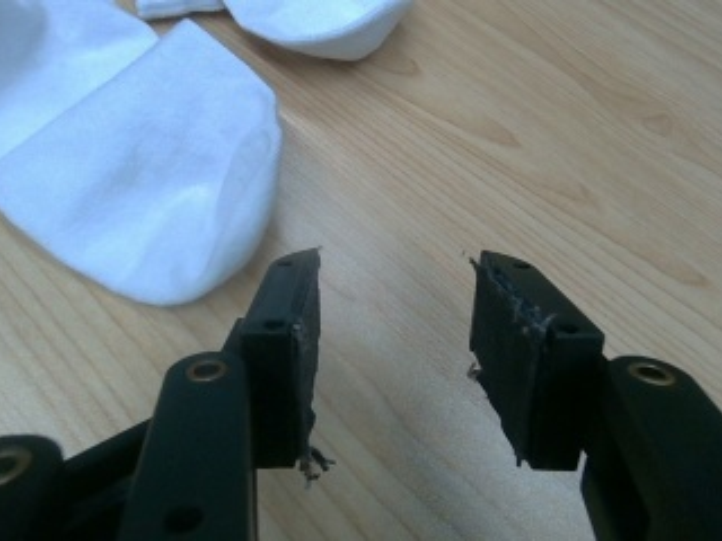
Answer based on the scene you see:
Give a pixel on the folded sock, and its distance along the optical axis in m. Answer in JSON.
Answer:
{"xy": [312, 23], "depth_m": 0.191}

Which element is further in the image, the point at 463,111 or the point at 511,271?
the point at 463,111

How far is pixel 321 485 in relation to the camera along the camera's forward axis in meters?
0.131

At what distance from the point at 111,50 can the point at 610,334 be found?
203 mm

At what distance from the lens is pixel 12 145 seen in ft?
0.497

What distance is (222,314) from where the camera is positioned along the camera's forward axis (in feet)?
0.481

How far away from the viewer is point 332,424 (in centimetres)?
13.8

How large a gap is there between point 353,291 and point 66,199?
0.300 ft

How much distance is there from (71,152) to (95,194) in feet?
0.053

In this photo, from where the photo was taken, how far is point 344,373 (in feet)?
0.475

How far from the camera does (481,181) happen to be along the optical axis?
0.184 metres

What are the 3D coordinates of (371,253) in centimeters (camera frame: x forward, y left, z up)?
(16.3, -0.3, 0.6)

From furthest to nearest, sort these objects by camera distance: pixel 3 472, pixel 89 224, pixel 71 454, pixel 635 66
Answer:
pixel 635 66 > pixel 89 224 > pixel 71 454 > pixel 3 472

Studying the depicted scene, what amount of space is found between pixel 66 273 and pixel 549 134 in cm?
18.3

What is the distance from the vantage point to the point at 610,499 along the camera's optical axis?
6.6cm

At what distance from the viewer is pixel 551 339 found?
7.3cm

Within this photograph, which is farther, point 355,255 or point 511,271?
point 355,255

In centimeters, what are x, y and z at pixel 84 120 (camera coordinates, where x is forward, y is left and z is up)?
(15.0, 8.6, 4.7)
